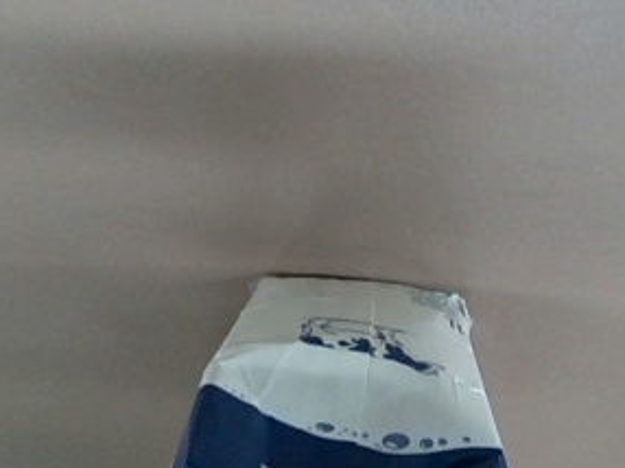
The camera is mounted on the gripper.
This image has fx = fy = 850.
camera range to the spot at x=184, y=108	10.9 inches
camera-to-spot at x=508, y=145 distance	10.6 inches
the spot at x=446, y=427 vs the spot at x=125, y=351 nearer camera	the spot at x=446, y=427
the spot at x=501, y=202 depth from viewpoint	10.8 inches
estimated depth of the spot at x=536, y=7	10.1 inches
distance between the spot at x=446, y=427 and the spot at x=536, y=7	6.1 inches
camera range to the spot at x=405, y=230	11.1 inches
